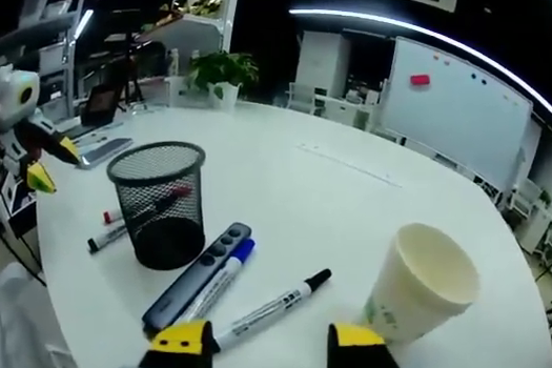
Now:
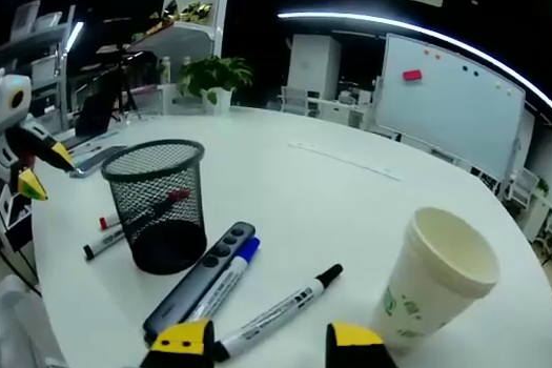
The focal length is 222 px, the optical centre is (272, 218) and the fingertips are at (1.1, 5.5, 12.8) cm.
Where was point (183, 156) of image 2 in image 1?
[185, 161]
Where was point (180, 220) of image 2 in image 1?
[180, 218]
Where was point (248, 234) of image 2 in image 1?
[244, 236]
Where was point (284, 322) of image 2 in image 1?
[272, 321]
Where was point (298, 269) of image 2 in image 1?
[289, 271]
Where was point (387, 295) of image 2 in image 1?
[369, 304]
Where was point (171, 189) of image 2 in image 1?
[173, 188]
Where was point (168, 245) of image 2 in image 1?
[169, 241]
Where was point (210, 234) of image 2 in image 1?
[208, 234]
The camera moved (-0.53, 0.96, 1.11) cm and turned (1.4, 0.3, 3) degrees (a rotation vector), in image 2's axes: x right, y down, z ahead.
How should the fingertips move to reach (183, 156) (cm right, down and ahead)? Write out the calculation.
In image 1: (185, 161)
Lens distortion: too large to triangulate
Depth ≈ 19.3 cm
Right of the camera ≈ -8.5 cm
Down from the camera ≈ -5.9 cm
From the fingertips = (right, down, depth) - fingertips = (-8.5, -5.9, 19.3) - (1.1, 5.5, 12.8) = (-9.6, -11.4, 6.5) cm
Would the fingertips close on that exact spot? no
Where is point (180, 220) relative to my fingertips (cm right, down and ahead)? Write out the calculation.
In image 1: (180, 218)
Lens distortion: too large to triangulate
Depth ≈ 16.6 cm
Right of the camera ≈ -7.4 cm
Down from the camera ≈ 0.2 cm
From the fingertips = (right, down, depth) - fingertips = (-7.4, 0.2, 16.6) - (1.1, 5.5, 12.8) = (-8.5, -5.3, 3.8) cm
Would the fingertips close on that exact spot? no
